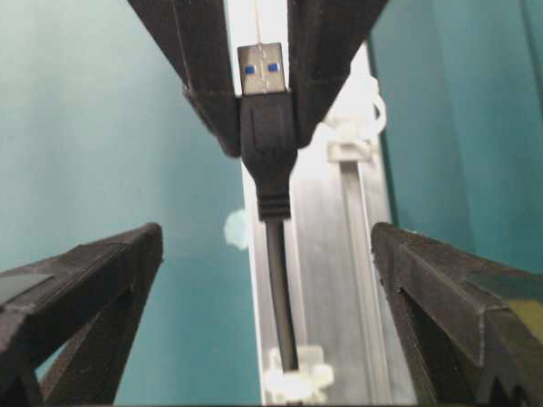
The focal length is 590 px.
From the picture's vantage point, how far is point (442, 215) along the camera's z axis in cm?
27.0

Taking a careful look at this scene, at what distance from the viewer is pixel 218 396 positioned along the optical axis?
248 millimetres

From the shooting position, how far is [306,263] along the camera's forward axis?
23.5cm

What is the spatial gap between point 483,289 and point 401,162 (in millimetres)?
183

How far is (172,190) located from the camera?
271 millimetres

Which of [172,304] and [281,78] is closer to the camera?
[281,78]

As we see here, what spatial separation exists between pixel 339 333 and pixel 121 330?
116mm

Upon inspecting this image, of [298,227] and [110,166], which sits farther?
[110,166]

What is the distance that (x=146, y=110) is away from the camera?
0.280 metres

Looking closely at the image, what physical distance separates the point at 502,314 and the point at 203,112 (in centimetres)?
8.2

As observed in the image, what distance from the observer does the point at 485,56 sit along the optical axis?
0.290m

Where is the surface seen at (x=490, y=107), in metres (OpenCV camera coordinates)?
(0.105, -0.046, 0.284)

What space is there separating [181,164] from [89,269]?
16.4 centimetres

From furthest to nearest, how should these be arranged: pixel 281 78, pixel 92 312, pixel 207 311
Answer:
pixel 207 311 → pixel 281 78 → pixel 92 312

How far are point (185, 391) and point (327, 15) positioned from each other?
0.182 metres

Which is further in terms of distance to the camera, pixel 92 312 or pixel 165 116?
pixel 165 116

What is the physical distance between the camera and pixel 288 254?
0.783 ft

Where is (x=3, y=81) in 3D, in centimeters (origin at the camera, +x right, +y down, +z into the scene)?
(-12.8, -5.8, 28.3)

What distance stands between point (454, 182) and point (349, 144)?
62 mm

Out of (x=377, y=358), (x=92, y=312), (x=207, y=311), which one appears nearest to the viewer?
(x=92, y=312)

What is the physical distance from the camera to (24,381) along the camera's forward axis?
0.300 feet

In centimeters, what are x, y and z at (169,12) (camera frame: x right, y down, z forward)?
(-2.0, -3.7, 11.4)

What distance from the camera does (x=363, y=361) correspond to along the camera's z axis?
0.225 m
